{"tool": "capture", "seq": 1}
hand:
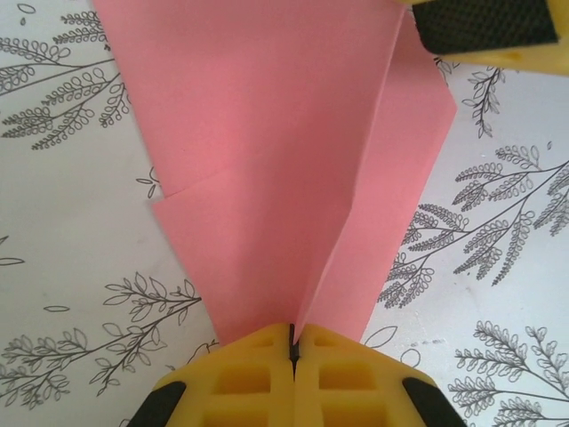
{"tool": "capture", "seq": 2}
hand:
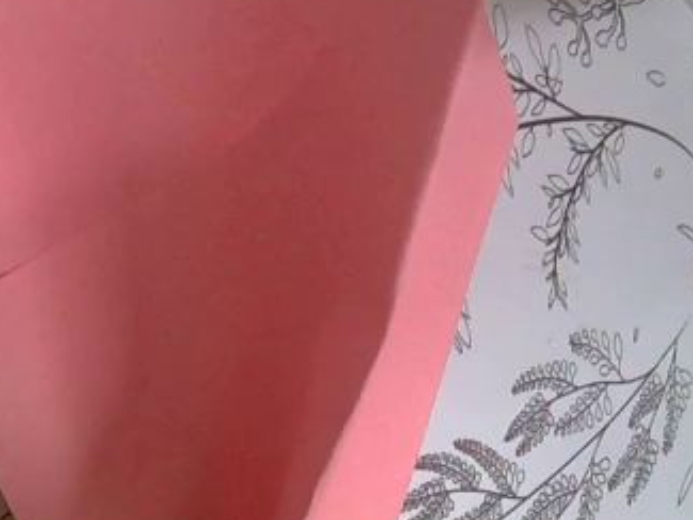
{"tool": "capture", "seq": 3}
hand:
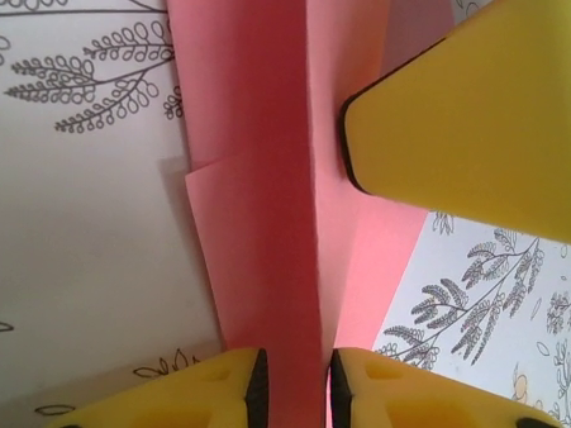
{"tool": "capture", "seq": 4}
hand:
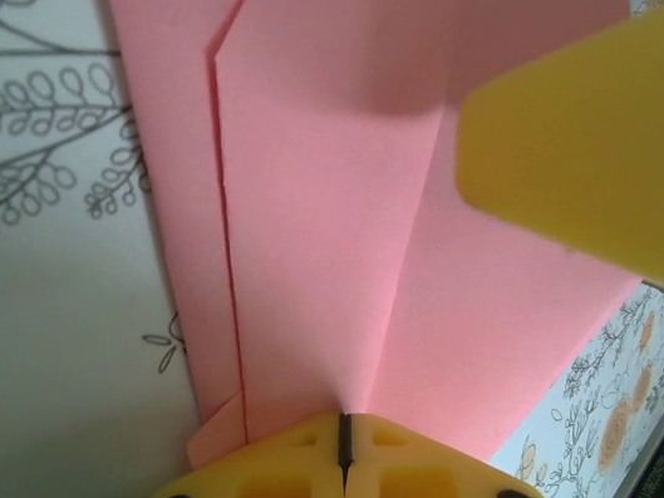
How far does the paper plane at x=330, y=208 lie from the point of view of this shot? Roughly 8.1 centimetres.
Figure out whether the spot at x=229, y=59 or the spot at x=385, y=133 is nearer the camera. The closer one is the spot at x=229, y=59.
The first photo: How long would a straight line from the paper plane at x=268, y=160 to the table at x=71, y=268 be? Just about 6.0 centimetres.
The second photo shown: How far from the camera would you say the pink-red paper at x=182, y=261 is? Approximately 9.5 centimetres.
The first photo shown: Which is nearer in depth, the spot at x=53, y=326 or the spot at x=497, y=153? The spot at x=53, y=326 is nearer the lens.
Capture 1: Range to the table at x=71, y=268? 9.0 centimetres or so.
